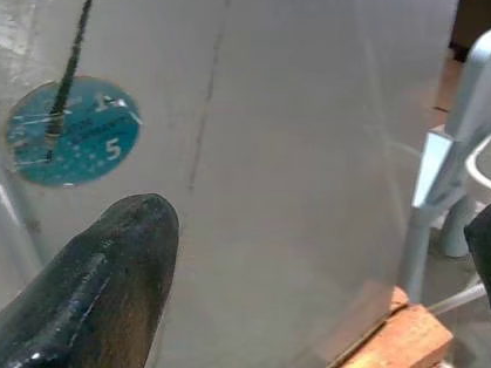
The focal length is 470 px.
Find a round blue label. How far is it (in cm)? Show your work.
Pixel: (68, 133)
Edges: (9, 147), (139, 115)
Apparent span = sqrt((139 - 9)^2 + (147 - 115)^2) = 134 px
Real span: about 7.1 cm
Distance = focal length * real span / apparent span = 470 * 7.1 / 134 = 24.9 cm
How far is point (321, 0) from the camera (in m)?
0.34
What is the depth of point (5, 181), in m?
0.25
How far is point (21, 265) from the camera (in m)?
0.29
